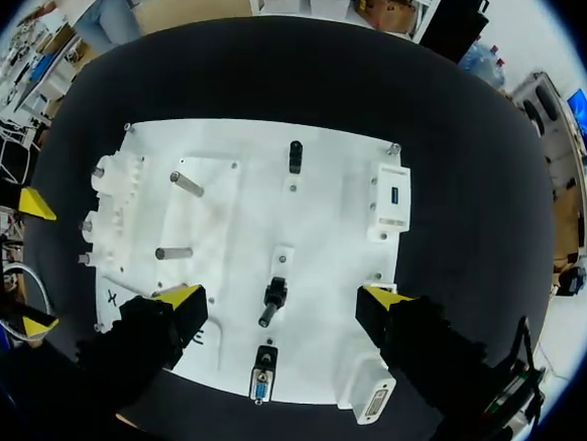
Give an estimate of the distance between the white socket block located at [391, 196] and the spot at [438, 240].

76 millimetres

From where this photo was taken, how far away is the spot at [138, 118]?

185 millimetres

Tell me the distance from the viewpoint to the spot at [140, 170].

164 millimetres

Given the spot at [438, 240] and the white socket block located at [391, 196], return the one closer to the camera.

the white socket block located at [391, 196]

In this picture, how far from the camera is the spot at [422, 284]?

161 millimetres

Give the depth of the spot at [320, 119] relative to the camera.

180 millimetres

